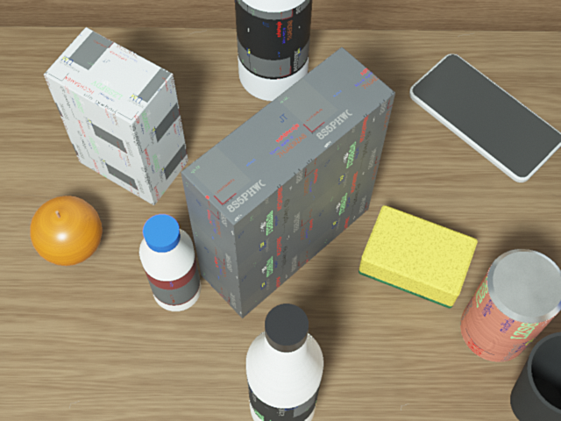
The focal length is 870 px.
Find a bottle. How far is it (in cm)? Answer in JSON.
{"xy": [284, 367], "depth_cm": 62.8}
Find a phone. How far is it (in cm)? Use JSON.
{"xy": [486, 117], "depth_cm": 92.3}
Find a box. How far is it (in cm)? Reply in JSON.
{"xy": [287, 180], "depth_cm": 65.6}
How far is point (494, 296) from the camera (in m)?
0.716
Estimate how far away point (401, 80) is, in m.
0.953
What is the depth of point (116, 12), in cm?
196.0
